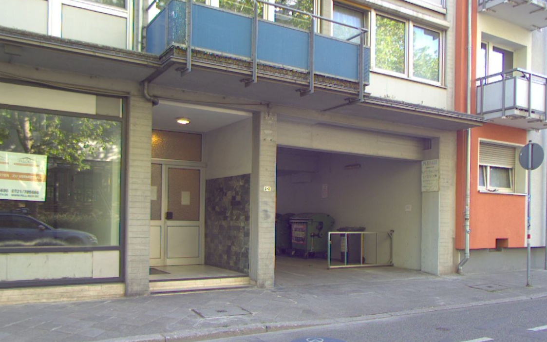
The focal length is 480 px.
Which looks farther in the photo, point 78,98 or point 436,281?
point 436,281

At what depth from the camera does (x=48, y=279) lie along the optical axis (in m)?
7.38

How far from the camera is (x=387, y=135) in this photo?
12248 mm

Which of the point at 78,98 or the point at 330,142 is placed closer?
the point at 78,98

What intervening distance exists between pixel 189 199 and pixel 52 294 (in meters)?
4.51

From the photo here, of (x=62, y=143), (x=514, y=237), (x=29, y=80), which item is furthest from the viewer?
(x=514, y=237)

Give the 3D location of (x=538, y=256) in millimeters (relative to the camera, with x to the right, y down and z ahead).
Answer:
(7970, 2475, 14554)

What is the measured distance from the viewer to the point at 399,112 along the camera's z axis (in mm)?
10759

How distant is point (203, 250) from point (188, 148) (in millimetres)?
2375

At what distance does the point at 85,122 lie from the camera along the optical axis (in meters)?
8.52

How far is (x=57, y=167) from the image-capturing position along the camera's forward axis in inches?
593

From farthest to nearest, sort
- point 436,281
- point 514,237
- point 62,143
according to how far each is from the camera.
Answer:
point 514,237 > point 62,143 > point 436,281

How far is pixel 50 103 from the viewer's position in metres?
7.60

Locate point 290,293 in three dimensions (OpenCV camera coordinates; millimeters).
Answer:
(298, 2152, 8639)

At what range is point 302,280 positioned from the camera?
9.87 meters

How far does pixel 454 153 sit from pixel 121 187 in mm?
8562

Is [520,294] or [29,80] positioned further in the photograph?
[520,294]

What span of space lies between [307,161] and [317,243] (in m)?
2.86

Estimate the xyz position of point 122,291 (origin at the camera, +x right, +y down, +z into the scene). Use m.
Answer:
(-2.58, 1.96, 7.95)

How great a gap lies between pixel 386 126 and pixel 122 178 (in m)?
6.28

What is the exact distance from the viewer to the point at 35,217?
19.8 metres

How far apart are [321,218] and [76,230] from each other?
7438 mm

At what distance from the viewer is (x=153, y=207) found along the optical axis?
1084cm
